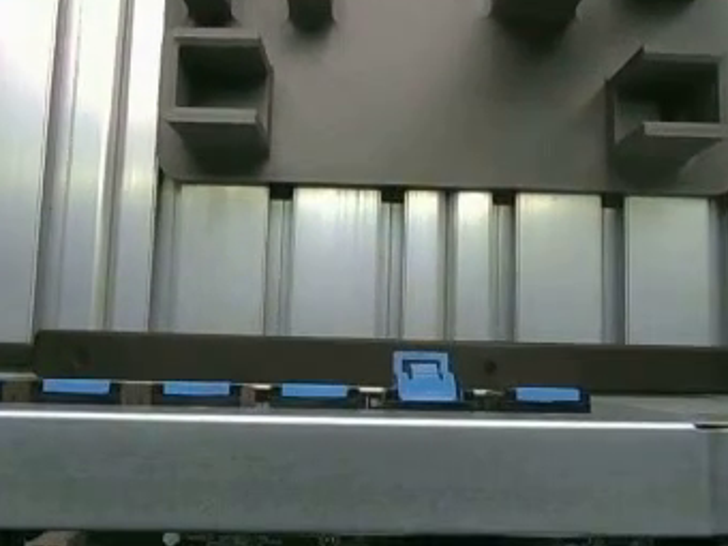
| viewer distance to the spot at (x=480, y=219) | 12.0 inches |
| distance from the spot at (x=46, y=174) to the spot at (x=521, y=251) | 6.8 inches |
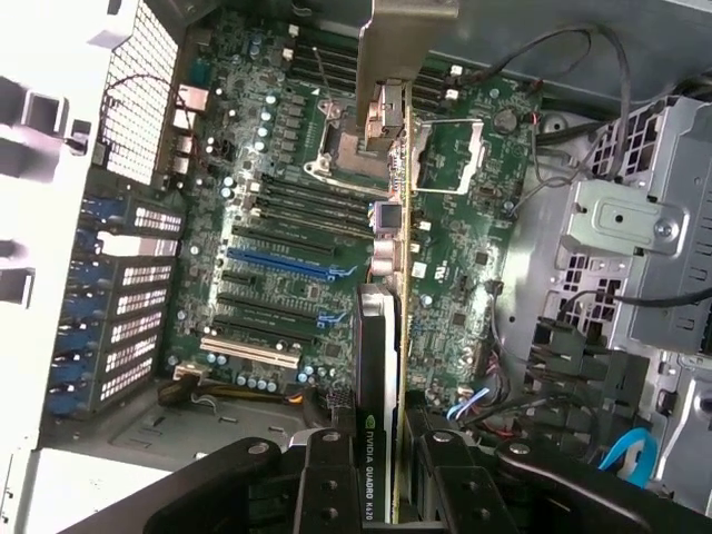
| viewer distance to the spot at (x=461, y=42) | 14.0 inches |
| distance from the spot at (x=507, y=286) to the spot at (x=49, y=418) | 14.7 inches |
